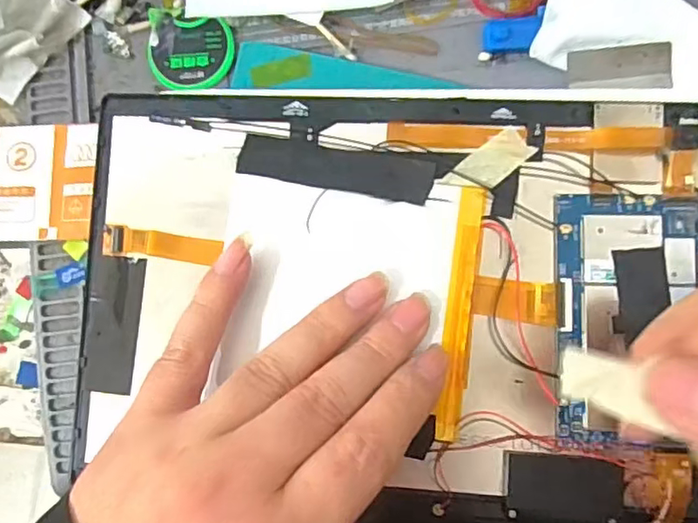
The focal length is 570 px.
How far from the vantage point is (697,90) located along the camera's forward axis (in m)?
0.243

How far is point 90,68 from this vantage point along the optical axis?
250 millimetres

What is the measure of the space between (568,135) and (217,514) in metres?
0.182

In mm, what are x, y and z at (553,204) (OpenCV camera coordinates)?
(76, -21, 226)

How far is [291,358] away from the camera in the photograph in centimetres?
19.1

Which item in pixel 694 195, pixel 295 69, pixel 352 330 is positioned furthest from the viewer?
pixel 295 69

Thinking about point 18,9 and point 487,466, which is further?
point 18,9

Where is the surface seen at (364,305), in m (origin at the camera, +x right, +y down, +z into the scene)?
(0.005, 0.016, 0.205)

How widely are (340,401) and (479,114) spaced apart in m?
0.123

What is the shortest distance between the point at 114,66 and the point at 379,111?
4.71 inches

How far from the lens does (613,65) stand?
0.808 feet

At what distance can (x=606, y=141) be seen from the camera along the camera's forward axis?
0.226 metres

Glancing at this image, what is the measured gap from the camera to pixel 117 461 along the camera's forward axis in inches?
6.65

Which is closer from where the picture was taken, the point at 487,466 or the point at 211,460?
the point at 211,460

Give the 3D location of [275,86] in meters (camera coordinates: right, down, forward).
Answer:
(-0.031, -0.072, 0.241)

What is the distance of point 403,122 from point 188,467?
14.9cm

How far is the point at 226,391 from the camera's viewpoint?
181 millimetres

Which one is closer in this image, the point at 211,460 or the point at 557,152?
the point at 211,460

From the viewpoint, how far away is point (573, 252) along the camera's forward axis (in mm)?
220

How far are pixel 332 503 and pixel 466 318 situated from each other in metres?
0.089

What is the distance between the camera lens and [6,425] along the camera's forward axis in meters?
0.225

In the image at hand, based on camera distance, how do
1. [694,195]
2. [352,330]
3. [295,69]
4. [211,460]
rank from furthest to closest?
[295,69], [694,195], [352,330], [211,460]
